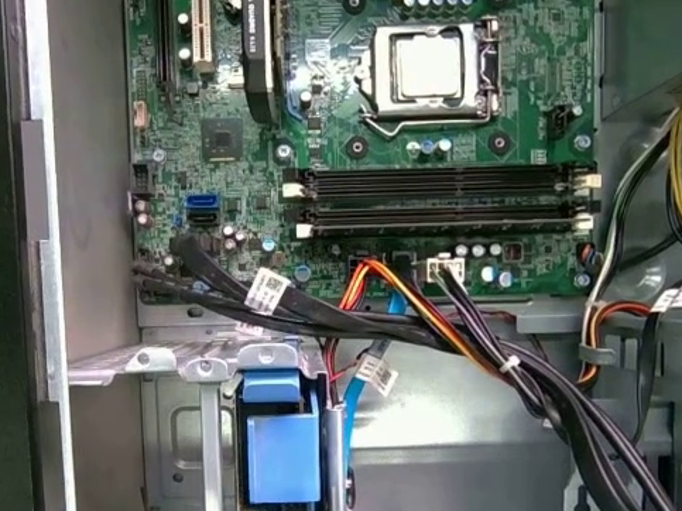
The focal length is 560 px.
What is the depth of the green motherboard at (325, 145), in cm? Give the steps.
Real size ≈ 24.3 cm
Endpoints: (132, 145), (592, 145)
Size in pixels = 592 - 132 = 460 px
Depth = focal length × real size / size in pixels = 560 × 24.3 / 460 = 29.6 cm
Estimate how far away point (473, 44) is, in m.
0.287
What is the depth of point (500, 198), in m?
0.292
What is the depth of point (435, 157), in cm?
29.4
